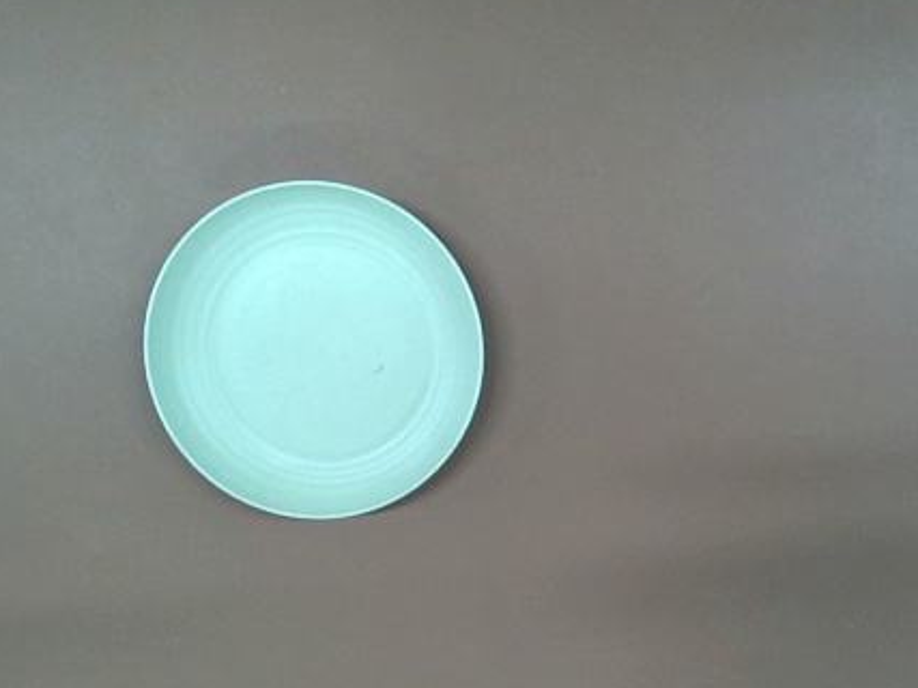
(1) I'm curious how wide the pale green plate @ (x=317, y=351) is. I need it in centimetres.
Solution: 22.7
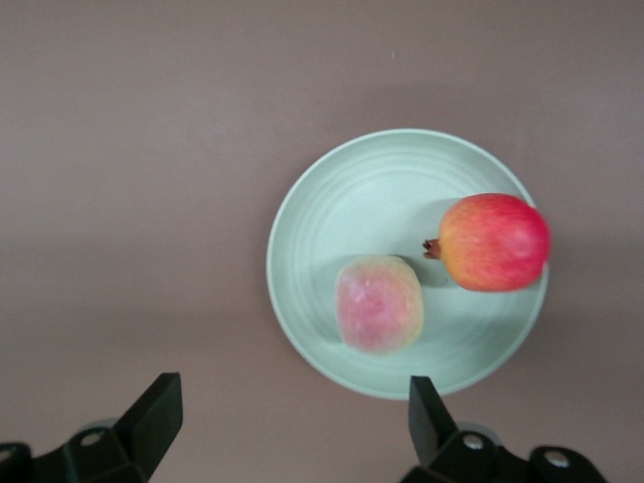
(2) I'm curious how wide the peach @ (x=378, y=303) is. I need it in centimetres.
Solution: 6.7
